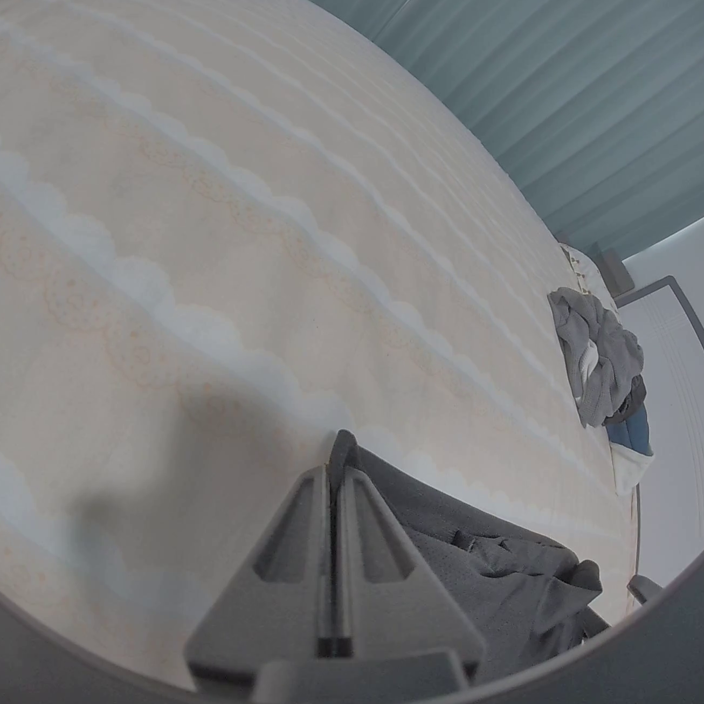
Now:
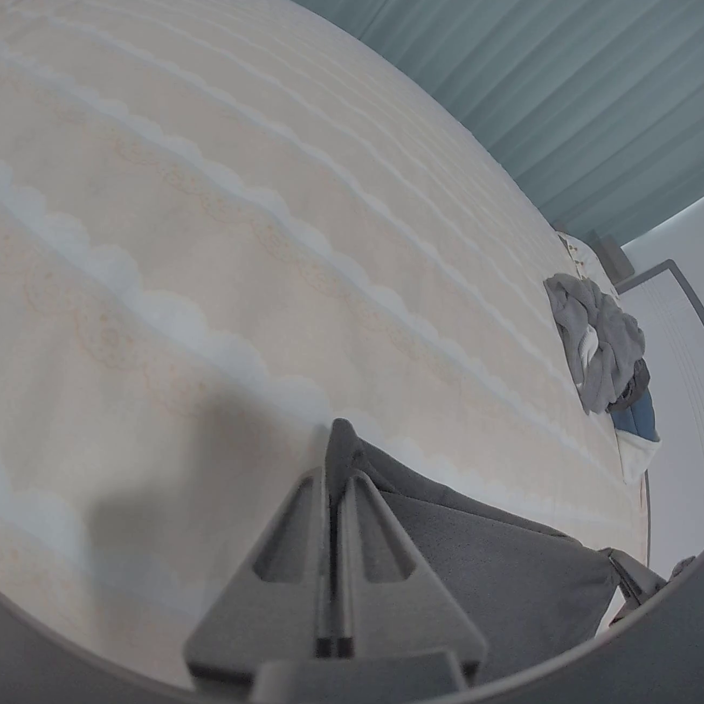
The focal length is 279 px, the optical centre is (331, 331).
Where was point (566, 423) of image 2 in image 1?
[565, 436]
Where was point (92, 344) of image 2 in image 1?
[122, 359]
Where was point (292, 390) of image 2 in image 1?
[321, 406]
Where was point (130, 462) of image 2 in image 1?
[164, 480]
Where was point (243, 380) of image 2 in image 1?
[275, 397]
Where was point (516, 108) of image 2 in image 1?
[525, 118]
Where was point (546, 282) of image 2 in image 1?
[550, 296]
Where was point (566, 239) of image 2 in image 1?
[568, 251]
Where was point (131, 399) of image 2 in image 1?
[164, 417]
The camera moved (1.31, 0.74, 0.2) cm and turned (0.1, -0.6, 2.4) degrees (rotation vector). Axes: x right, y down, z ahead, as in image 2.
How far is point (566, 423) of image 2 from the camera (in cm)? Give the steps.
Same point in image 1: (565, 436)
Lens distortion: too large to triangulate
Depth by eye ~ 24.7 cm
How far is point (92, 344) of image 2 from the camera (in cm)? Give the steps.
Same point in image 1: (122, 359)
Lens distortion: too large to triangulate
Depth by eye ~ 7.2 cm
